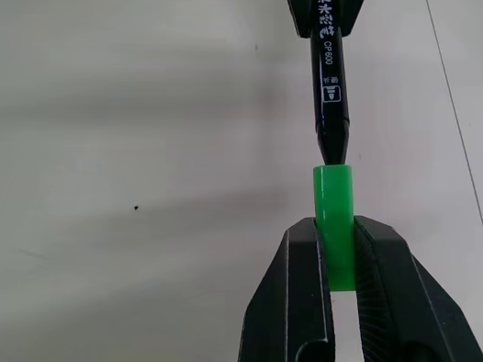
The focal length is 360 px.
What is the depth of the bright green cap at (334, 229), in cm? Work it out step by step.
Real size ≈ 3.4 cm
Edges: (332, 165), (337, 290)
Size in the image = sqrt((337 - 332)^2 + (290 - 165)^2) = 125 px
Distance from the camera = focal length * real size / size in the image = 360 * 3.4 / 125 = 9.8 cm
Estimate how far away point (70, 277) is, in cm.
13.4
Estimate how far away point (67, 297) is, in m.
0.133
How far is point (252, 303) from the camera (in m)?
0.068
